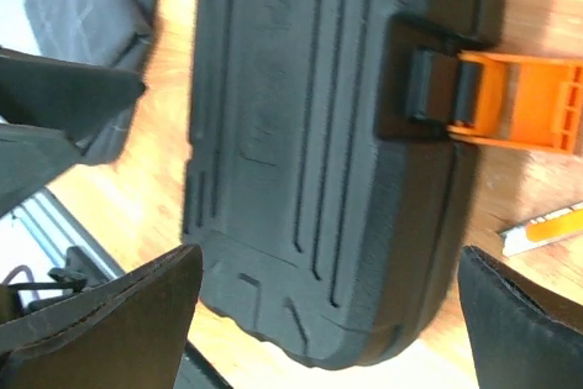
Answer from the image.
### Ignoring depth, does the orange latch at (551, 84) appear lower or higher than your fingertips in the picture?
The orange latch at (551, 84) is higher in the picture.

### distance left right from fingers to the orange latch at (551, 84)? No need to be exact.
For the orange latch at (551, 84): 9 centimeters to the right.

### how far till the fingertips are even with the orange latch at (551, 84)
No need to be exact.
7 centimeters or so.

